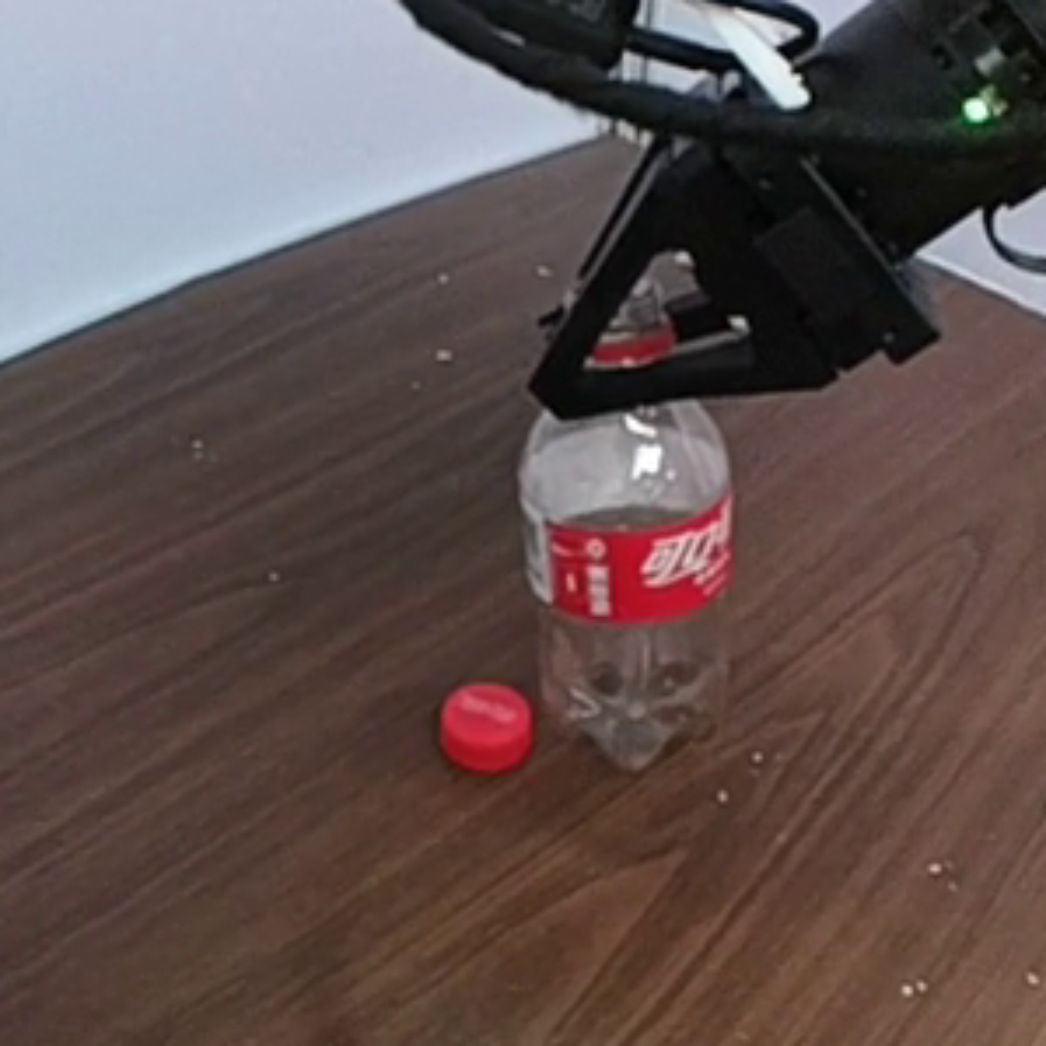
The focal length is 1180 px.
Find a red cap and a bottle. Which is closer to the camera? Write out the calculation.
Red cap: at (488, 718), depth: about 38.6 cm
Bottle: at (627, 491), depth: about 32.5 cm
Comparison: 32.5 < 38.6
Closer to the camera: bottle
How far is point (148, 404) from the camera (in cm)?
55.2
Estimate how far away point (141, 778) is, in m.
0.382
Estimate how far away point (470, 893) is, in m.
0.350
